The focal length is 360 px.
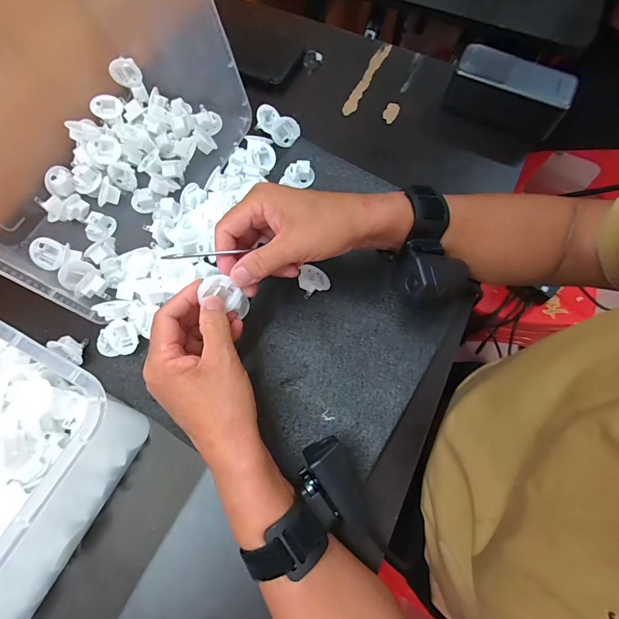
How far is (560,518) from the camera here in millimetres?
232

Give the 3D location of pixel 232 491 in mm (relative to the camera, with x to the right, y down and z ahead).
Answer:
(-50, 117, 232)

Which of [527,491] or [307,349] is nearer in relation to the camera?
[527,491]

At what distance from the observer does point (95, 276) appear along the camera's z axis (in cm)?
34.8

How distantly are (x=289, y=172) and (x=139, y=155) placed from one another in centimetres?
17.4

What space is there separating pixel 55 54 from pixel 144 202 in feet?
0.558

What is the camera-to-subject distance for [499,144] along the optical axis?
0.460 metres

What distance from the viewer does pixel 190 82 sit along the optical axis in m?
0.420

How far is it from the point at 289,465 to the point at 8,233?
0.377 meters

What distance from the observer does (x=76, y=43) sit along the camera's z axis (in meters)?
0.385

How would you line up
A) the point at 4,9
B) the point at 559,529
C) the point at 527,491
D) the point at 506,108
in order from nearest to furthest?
the point at 559,529 → the point at 527,491 → the point at 4,9 → the point at 506,108

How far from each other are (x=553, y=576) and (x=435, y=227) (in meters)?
0.242

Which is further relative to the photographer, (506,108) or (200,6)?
(506,108)

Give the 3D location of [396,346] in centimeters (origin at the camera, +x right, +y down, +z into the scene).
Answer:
(8.2, 3.5, 34.2)

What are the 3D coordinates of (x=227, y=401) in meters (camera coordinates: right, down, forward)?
(-0.055, 0.062, 0.242)

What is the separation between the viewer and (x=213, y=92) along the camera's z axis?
1.384 ft

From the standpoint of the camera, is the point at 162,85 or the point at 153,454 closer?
the point at 153,454

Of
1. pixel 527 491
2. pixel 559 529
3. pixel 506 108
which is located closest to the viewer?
pixel 559 529

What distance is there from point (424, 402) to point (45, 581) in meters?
0.337

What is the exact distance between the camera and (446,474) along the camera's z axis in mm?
371

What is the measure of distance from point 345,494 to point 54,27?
52.0 cm

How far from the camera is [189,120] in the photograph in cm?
41.2

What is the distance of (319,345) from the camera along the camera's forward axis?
344mm
